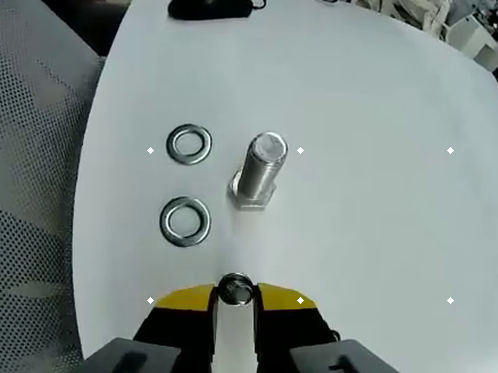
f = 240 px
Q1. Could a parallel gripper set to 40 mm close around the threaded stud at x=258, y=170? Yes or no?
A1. Yes

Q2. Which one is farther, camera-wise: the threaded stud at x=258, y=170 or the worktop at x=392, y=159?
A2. The worktop

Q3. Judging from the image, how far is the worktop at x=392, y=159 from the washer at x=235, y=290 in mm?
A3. 193 mm

